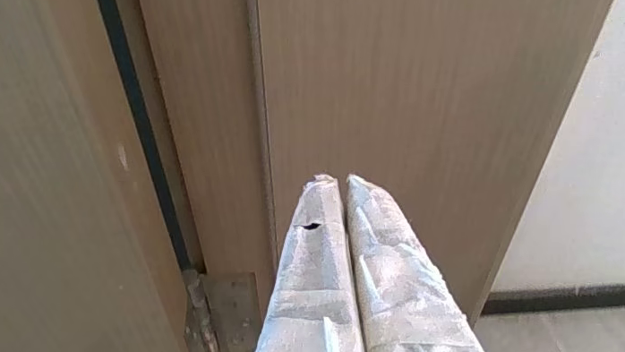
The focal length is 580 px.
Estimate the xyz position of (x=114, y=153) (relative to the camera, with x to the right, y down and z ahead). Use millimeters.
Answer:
(-104, -11, 302)

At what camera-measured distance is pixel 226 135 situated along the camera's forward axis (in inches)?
14.86

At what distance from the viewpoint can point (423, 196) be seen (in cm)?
41.1

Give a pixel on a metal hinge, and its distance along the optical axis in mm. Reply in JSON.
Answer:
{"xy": [222, 325], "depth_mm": 545}

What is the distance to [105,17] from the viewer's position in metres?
0.295

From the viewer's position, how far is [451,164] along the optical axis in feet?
1.278

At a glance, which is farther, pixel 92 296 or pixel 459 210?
pixel 459 210

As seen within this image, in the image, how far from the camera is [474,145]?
0.379 m

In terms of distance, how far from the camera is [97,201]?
0.308m

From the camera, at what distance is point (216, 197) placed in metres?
0.419

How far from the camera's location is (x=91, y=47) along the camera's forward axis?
277mm

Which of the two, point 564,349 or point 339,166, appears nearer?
point 339,166

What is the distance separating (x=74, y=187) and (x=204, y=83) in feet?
0.320

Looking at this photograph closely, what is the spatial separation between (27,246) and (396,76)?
0.234 m

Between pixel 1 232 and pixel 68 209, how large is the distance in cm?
4.6

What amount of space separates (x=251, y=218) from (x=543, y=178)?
0.369m

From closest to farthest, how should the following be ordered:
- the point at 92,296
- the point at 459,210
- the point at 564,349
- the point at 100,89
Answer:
the point at 100,89
the point at 92,296
the point at 459,210
the point at 564,349

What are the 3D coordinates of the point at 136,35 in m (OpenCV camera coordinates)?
(-0.095, -0.075, 0.317)
